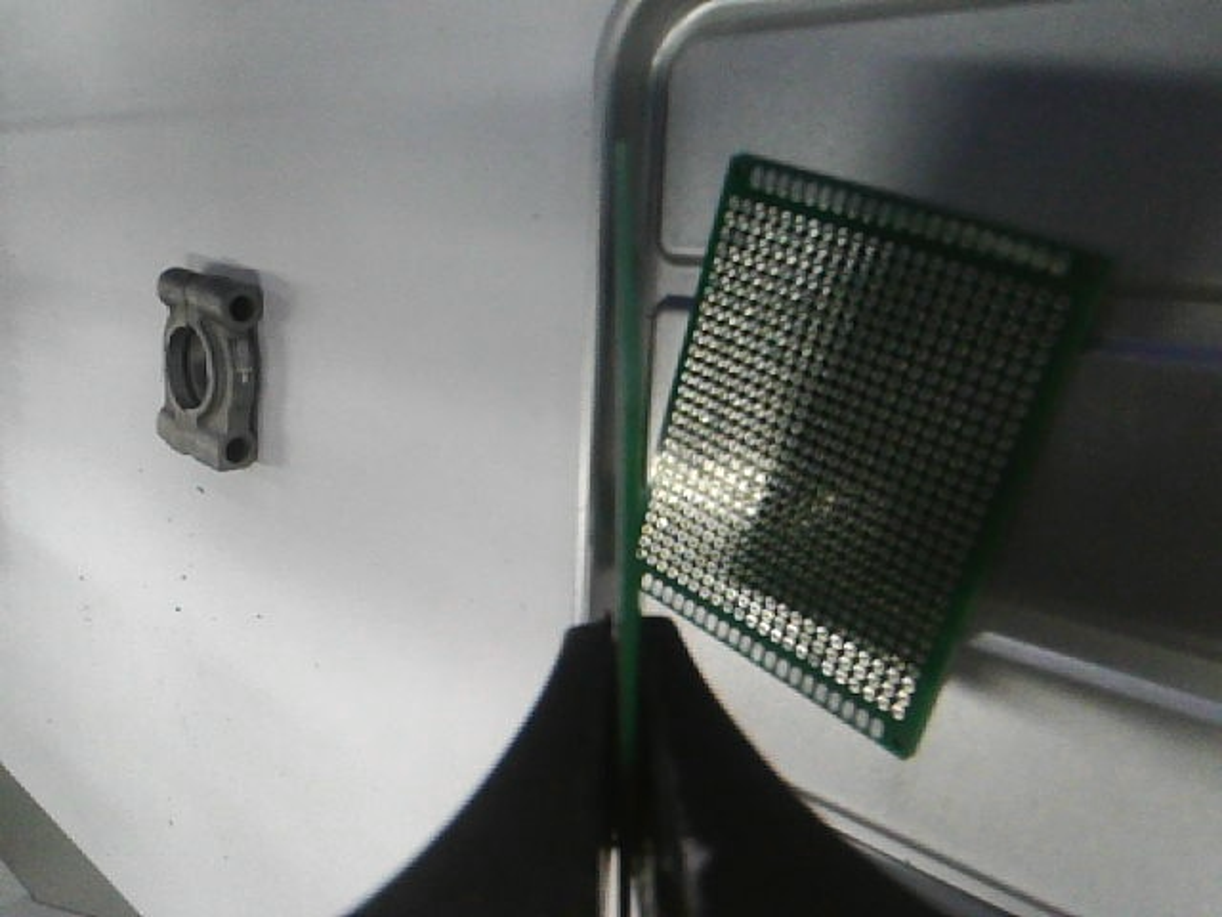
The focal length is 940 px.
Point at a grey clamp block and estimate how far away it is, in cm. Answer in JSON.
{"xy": [205, 419], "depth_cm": 26.9}
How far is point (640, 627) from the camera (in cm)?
11.1
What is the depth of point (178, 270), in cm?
27.2
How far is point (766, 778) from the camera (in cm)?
7.9
